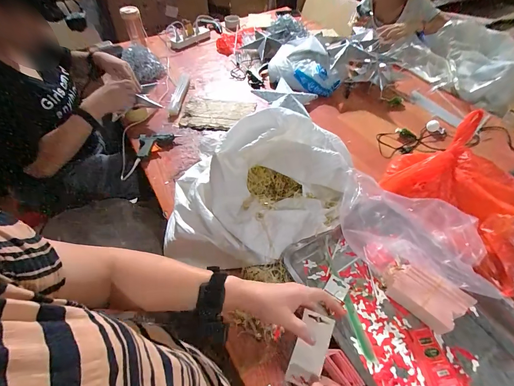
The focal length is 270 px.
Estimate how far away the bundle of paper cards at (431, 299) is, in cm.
55.9
